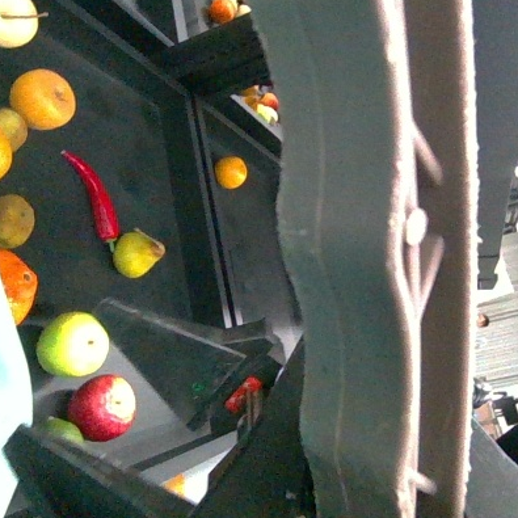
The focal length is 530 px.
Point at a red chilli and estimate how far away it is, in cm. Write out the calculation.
Location: (106, 220)
Edges: (77, 156), (114, 240)
Span in the image = √((114 − 77)² + (240 − 156)²) = 92 px
True span ≈ 12.6 cm
Depth = focal length × true span / span in the image = 530 × 12.6 / 92 = 72.6 cm
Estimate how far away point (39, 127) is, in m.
0.67
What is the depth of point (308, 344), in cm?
6.4
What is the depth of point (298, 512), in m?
0.06
